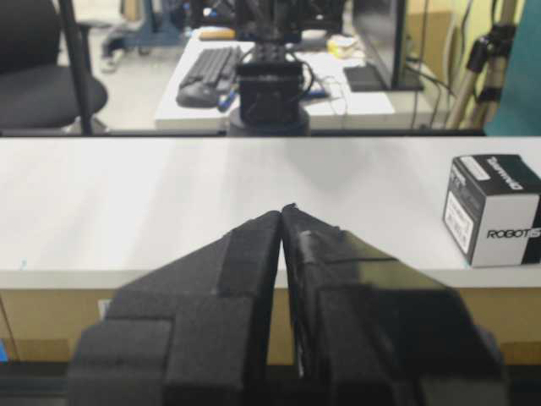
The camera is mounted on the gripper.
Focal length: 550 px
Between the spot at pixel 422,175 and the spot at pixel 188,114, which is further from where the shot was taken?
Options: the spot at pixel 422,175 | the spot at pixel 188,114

the spot at pixel 188,114

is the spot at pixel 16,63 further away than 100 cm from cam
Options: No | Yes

Yes

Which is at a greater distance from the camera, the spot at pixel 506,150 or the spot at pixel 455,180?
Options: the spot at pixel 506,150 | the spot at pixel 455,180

the spot at pixel 506,150

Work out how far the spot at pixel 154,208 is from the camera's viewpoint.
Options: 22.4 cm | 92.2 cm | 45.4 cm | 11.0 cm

45.4 cm

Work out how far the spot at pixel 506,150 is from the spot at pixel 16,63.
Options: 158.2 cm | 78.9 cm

158.2 cm

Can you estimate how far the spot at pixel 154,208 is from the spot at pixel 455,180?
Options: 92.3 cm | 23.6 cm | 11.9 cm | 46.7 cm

23.6 cm

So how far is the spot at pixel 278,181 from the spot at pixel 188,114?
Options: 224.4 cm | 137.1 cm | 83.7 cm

83.7 cm

